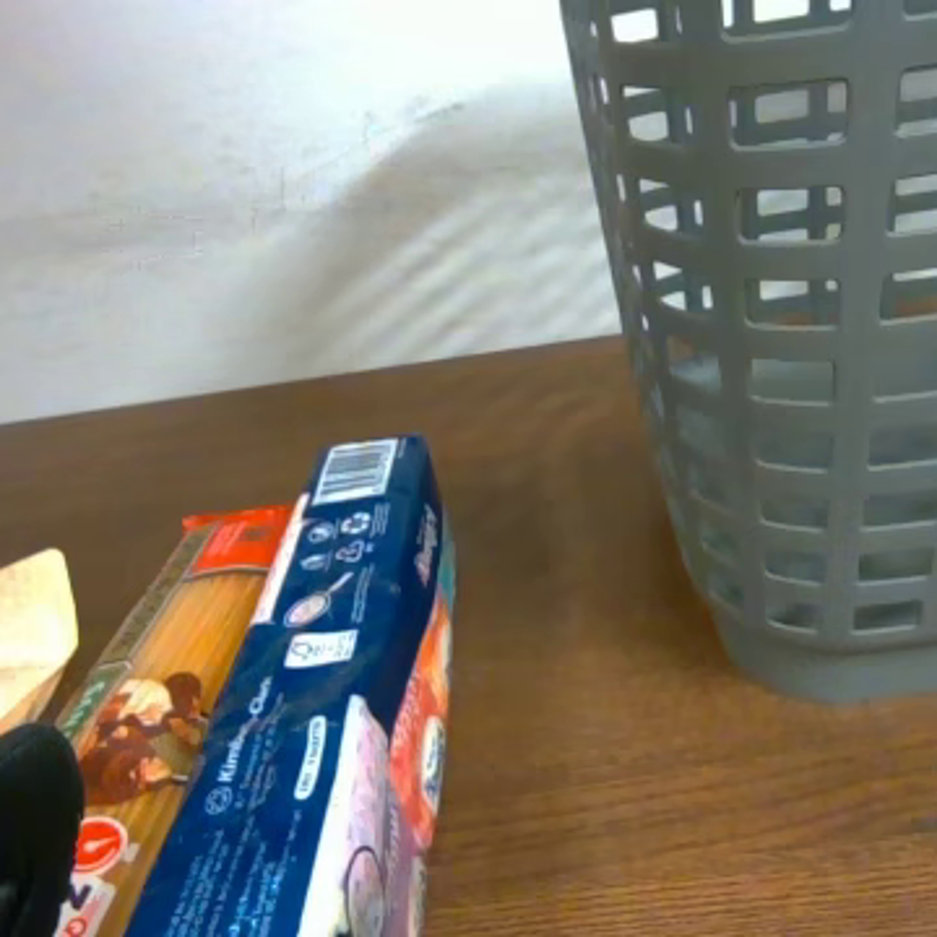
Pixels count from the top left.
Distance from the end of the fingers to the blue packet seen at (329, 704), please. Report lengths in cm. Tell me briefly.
Roughly 15.8 cm.
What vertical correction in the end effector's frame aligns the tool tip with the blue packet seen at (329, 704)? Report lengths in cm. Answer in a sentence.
It's 9.2 cm down.
